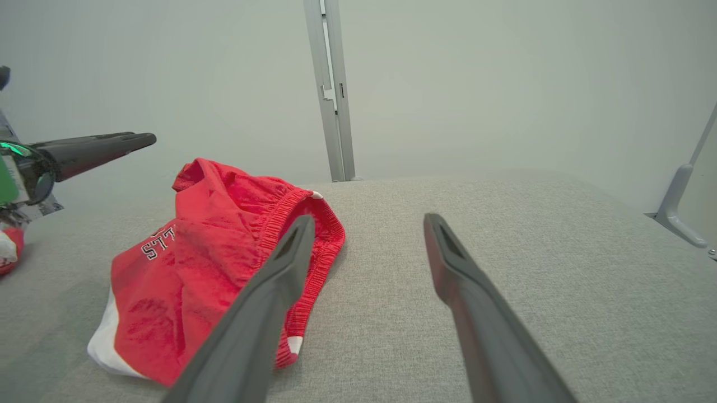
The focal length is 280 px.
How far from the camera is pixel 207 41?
625 millimetres

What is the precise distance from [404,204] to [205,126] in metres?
0.590

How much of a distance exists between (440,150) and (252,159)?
493mm

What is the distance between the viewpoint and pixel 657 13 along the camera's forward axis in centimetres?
56.9

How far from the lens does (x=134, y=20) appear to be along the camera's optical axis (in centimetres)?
60.7

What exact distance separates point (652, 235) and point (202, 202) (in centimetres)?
46.8

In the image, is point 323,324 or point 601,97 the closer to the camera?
point 323,324

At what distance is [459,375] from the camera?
7.50 inches

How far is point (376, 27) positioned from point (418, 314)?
2.011ft

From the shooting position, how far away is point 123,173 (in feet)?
2.506

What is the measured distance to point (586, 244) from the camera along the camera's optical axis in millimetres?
292

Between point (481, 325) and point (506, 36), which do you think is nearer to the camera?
point (481, 325)

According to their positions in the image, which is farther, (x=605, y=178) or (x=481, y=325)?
(x=605, y=178)

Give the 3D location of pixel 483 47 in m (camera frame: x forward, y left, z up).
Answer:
(0.617, -0.286, 0.346)

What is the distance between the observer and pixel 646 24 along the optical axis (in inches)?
22.81

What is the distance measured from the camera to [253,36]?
0.619 meters

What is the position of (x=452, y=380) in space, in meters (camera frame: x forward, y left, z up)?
(0.188, -0.066, -0.125)

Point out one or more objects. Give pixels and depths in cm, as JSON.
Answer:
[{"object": "garment", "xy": [213, 252], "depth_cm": 18.9}]
